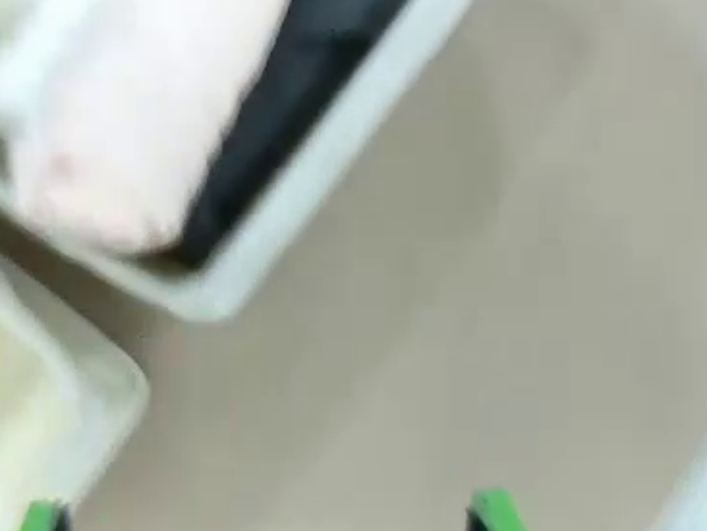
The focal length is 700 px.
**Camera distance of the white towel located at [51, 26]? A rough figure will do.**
0.32 m

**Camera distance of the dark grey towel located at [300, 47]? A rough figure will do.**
0.34 m

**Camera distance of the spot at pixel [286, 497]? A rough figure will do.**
0.39 m

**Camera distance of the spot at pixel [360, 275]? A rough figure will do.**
0.41 m

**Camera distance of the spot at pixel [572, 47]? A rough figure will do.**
0.46 m

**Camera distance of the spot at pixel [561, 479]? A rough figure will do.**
0.42 m

